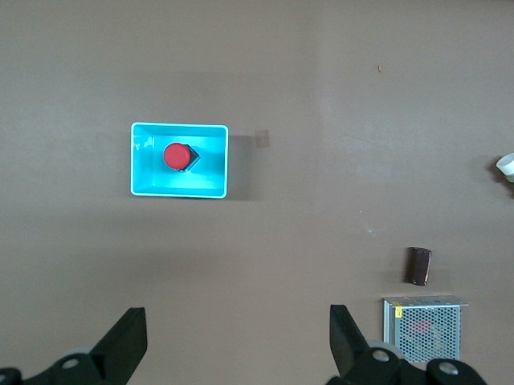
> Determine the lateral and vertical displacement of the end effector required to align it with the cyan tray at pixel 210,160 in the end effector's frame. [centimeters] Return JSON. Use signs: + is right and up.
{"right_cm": -7.3, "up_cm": 8.9}
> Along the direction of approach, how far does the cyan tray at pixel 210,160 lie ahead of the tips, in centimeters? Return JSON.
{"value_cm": 37.2}
